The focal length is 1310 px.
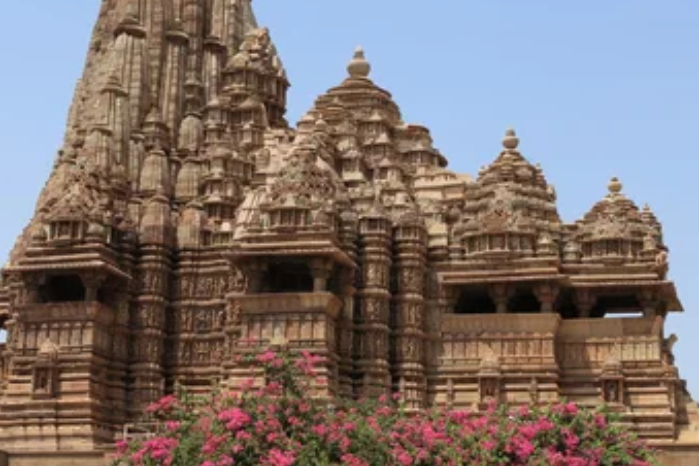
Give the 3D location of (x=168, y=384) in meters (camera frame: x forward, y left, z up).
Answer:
(37.14, 5.13, -4.29)

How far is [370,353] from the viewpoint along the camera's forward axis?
34.8m

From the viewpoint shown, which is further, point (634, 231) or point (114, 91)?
point (114, 91)

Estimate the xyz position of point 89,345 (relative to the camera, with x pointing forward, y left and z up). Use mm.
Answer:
(35816, 7054, -3059)

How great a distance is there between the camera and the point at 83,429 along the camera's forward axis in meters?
34.8

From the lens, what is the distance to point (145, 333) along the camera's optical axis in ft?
122

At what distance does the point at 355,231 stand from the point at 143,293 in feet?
21.1

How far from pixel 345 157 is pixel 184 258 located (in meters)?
5.68

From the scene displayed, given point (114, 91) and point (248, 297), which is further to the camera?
point (114, 91)

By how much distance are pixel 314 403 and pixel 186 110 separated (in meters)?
24.5

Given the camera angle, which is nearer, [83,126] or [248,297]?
[248,297]

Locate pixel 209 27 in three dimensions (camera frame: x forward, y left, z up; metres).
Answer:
(45.91, 4.86, 7.12)

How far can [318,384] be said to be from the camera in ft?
107

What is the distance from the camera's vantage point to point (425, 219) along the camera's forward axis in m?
37.7

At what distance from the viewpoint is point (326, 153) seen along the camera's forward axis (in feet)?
124

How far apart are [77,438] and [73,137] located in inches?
481

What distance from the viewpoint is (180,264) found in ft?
125

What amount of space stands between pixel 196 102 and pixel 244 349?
41.6 feet

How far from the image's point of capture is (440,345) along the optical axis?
35.3 meters

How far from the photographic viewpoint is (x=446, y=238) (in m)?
36.8

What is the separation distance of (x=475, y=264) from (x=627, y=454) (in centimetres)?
1434
